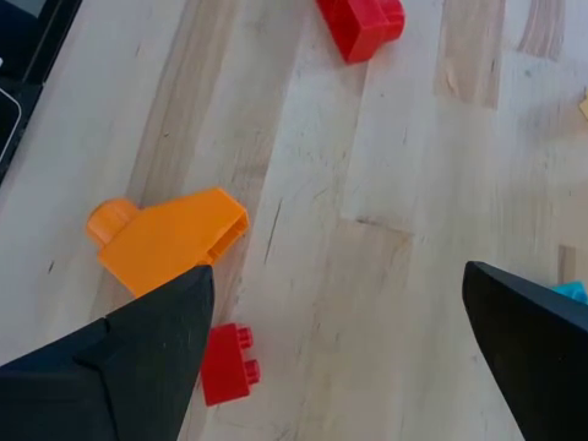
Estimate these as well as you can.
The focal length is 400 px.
Hooking the orange wedge-shaped block at <172, 237> and towing it rightward across the picture would take it which way, away from the centre or toward the centre?
A: toward the centre
B: away from the centre
Answer: A
If a marble started at the orange wedge-shaped block at <172, 237> and rolled straight toward the left edge of the photo, would it cross the photo's centre line?
A: no
B: yes
Answer: A
